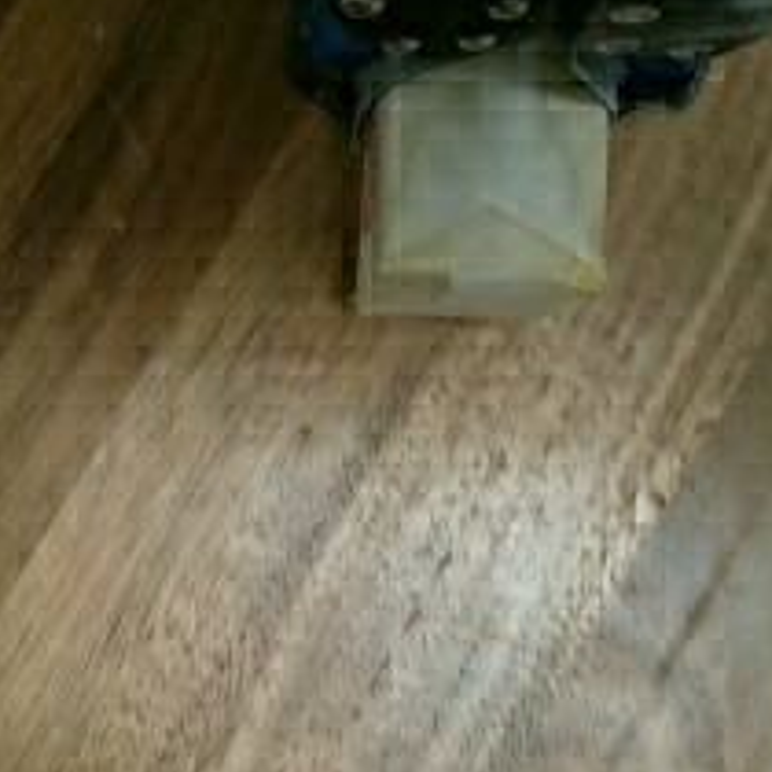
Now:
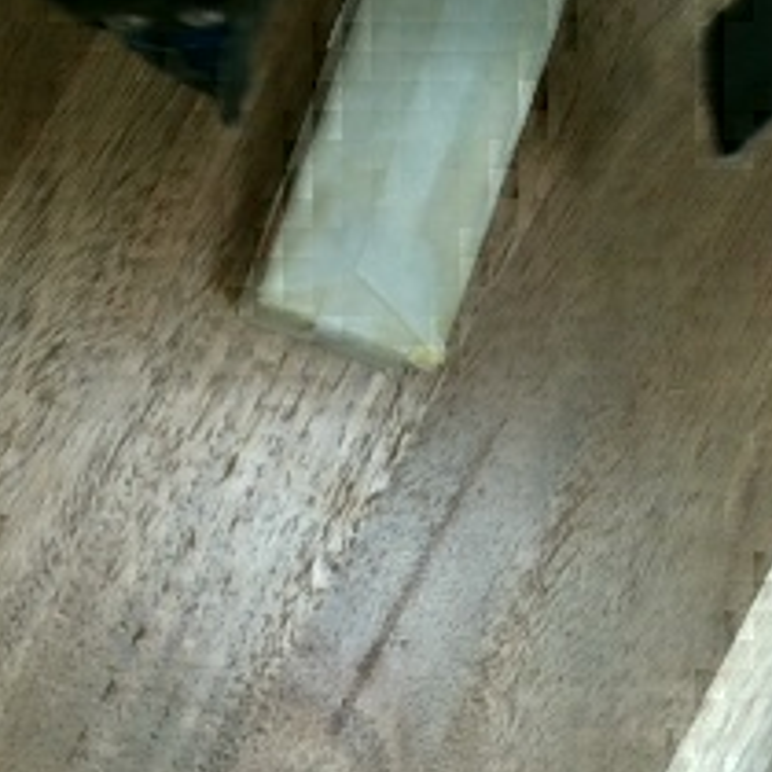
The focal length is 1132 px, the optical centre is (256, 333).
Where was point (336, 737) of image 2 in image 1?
[662, 688]
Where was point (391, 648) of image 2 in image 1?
[724, 594]
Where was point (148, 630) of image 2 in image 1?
[455, 557]
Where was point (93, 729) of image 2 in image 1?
[397, 658]
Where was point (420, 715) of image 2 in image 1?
[757, 670]
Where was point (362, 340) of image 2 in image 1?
moved
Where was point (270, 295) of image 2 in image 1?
moved
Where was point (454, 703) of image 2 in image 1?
out of view
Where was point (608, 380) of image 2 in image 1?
out of view
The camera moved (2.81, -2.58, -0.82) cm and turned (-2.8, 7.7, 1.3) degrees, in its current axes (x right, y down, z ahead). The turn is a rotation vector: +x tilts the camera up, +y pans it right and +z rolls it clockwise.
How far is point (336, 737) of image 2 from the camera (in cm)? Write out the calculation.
Match in image 1: (662, 688)
Lens distortion: small
Without the rotation = (662, 688) rotated by (2.8, -7.7, -1.3) degrees = (500, 609)
Disparity in x = 500 - 336 = 164 px
Pixels from centre = 500 - 256 = 244 px
Depth = (focal length × move right - pixels from centre × move ahead) / disparity = (1132 × 2.81 - 244 × (-0.82)) / 164 = (3180.92 - (-200.08)) / 164 = 3381 / 164 = 20.6 cm
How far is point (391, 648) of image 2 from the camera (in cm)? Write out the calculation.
Match in image 1: (724, 594)
Lens distortion: small
Without the rotation = (724, 594) rotated by (2.8, -7.7, -1.3) degrees = (556, 518)
Disparity in x = 556 - 391 = 165 px
Pixels from centre = 556 - 256 = 300 px
Depth = (focal length × move right - pixels from centre × move ahead) / disparity = (1132 × 2.81 - 300 × (-0.82)) / 165 = (3180.92 - (-246)) / 165 = 3426.92 / 165 = 20.8 cm
